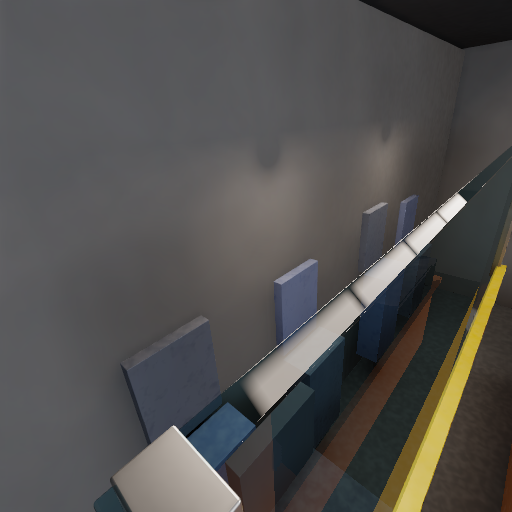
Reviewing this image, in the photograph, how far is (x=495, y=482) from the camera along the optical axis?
180.5 centimetres

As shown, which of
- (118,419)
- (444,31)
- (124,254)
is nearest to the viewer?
(124,254)

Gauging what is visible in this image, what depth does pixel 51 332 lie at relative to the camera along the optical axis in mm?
760

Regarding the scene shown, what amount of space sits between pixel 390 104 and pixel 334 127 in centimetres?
71.3

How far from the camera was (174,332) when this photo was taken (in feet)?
3.430

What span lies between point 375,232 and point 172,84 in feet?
5.682

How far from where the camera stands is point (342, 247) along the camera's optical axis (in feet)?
6.244

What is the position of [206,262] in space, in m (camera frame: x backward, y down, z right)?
(-1.088, 0.024, -0.184)

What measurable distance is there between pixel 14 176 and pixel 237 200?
0.670m

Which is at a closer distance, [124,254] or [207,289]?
[124,254]

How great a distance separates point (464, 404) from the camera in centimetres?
229.0

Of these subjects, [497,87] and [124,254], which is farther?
[497,87]

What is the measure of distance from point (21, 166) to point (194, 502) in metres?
0.758

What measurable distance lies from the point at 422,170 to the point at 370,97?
4.622 ft

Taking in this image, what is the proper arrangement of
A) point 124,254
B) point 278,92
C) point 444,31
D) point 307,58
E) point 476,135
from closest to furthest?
point 124,254
point 278,92
point 307,58
point 444,31
point 476,135

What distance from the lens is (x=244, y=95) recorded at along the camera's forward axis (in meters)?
1.030

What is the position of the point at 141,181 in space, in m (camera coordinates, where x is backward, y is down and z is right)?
(-0.837, -0.213, -0.327)

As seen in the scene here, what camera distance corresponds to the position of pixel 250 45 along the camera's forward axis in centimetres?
99.7

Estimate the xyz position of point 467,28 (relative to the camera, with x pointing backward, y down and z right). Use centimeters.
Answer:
(-211.6, -164.1, 152.6)

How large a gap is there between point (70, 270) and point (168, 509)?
76.3cm

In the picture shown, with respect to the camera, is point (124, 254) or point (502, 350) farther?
point (502, 350)

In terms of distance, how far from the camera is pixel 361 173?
6.054 ft

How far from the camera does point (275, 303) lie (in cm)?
147.7
